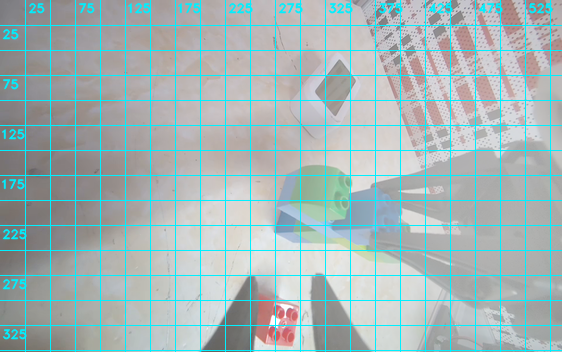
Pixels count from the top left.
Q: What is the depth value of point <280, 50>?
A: 12.8 inches.
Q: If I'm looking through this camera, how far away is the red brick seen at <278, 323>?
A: 7.2 inches.
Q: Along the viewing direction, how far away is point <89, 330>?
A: 5.6 inches.
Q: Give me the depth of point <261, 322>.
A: 7.4 inches.
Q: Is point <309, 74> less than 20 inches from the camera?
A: Yep.
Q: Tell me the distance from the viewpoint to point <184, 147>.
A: 8.2 inches.
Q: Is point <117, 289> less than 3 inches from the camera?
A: Nope.
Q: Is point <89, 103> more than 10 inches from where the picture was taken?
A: Nope.
